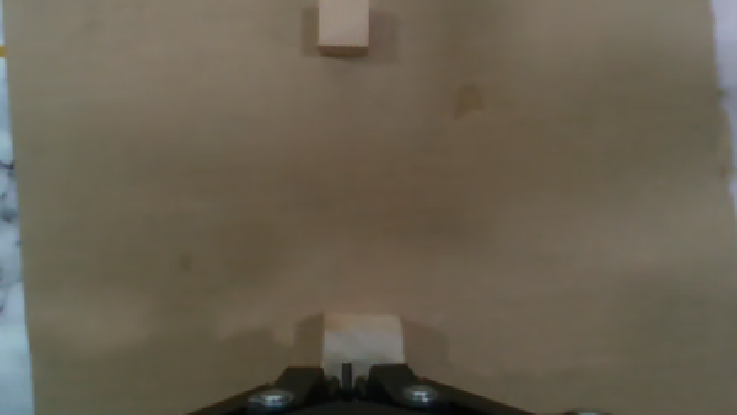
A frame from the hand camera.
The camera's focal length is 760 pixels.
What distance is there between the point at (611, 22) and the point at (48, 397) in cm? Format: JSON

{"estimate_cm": 27.5}

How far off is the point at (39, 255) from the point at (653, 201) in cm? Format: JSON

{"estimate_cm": 25.1}

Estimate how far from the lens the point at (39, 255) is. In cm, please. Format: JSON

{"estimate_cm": 30.9}

